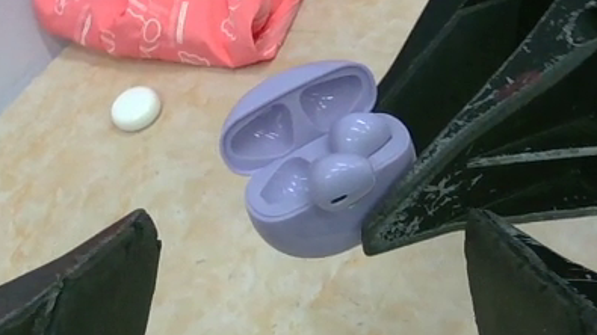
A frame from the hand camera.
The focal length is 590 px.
Question: Does moving the gripper forward 5 cm result in the fingertips passing the lid? Yes or no?
Answer: yes

Question: With fingertips that can travel 1 cm in a straight line, would the gripper manage to reach the tiny white earbud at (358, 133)? Yes or no?
Answer: no

